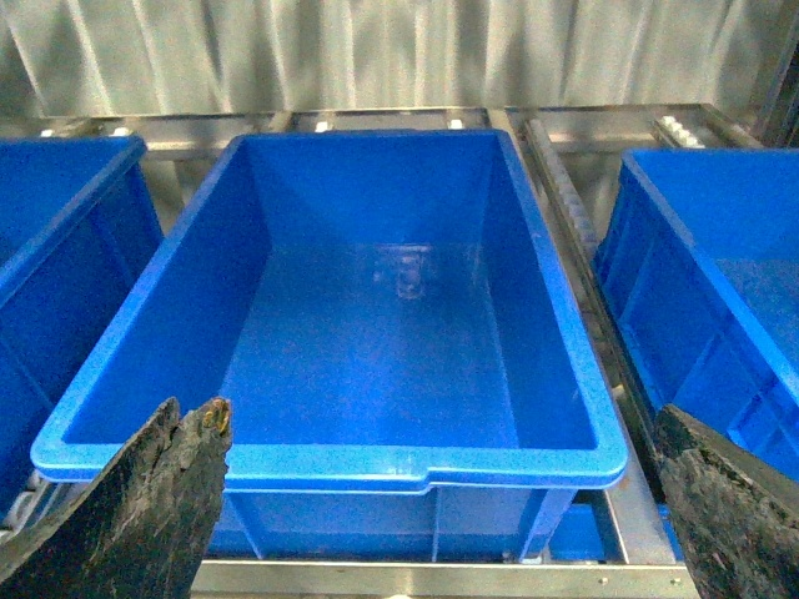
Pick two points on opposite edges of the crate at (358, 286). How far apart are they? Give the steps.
Physical size ≈ 35.4 cm
Opposite edges: (98, 345), (588, 345)
Size in the image = 588 − 98 = 490 px
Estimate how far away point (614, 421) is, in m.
0.307
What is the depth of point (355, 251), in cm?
75.9
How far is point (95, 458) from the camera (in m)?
0.285
